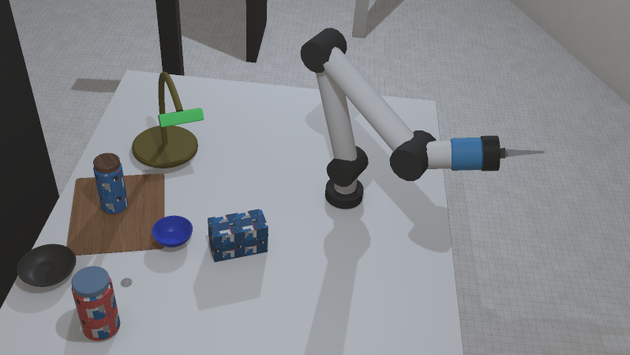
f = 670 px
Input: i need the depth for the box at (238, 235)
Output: Its depth is about 1.45 m.
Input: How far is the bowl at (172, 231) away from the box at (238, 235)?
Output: Estimated: 0.18 m.
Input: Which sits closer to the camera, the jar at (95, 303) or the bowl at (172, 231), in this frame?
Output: The jar is in front.
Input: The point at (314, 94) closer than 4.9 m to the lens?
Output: yes
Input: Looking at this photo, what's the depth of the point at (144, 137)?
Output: The point at (144, 137) sits about 1.76 m away.
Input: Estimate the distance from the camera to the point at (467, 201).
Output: 2.87 m from the camera.
